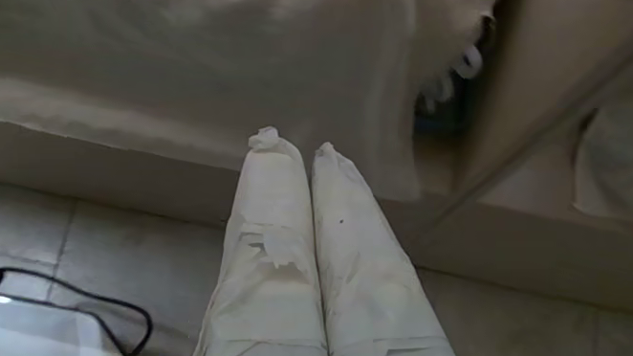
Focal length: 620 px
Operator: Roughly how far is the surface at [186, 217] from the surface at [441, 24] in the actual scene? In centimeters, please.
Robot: 59.5 centimeters
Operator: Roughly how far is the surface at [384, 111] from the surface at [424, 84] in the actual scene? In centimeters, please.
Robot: 5.7 centimeters
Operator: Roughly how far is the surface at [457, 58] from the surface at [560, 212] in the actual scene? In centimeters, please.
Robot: 24.9 centimeters
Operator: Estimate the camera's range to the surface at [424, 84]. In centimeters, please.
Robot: 71.7 centimeters
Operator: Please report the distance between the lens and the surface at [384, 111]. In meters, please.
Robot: 0.700 meters
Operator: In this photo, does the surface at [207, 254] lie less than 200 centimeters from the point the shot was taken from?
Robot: yes
